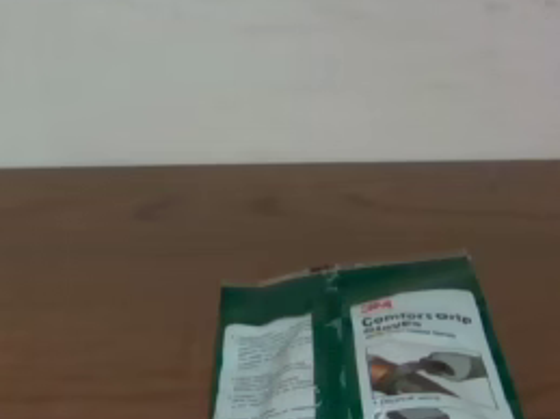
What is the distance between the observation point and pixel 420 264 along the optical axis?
0.41 m

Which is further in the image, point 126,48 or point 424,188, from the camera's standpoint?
point 424,188

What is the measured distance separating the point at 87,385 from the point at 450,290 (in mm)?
194

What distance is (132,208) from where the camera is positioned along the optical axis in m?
0.54

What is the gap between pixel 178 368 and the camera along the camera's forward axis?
14.68 inches

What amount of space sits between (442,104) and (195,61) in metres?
0.21

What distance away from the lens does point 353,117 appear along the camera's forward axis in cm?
63.4

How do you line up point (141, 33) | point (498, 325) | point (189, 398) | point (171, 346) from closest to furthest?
1. point (189, 398)
2. point (171, 346)
3. point (498, 325)
4. point (141, 33)

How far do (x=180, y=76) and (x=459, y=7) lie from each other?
0.737 ft

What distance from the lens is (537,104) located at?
659mm

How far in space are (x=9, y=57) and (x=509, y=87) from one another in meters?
0.41

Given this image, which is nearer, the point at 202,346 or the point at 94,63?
the point at 202,346

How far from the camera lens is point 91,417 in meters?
0.33

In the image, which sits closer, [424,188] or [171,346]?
[171,346]

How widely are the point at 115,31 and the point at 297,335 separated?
317 millimetres

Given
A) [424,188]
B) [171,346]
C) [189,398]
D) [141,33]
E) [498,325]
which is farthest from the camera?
[424,188]

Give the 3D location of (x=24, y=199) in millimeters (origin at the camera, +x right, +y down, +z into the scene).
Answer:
(-203, -9, 538)

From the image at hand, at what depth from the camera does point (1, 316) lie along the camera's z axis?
0.40 meters

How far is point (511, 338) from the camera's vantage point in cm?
43.0

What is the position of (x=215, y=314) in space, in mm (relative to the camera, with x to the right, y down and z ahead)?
(-40, 63, 423)

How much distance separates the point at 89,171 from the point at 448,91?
30.9 cm

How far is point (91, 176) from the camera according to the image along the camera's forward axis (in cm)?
58.9

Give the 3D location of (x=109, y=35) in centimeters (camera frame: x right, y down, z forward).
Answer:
(-13.8, -14.1, 56.2)
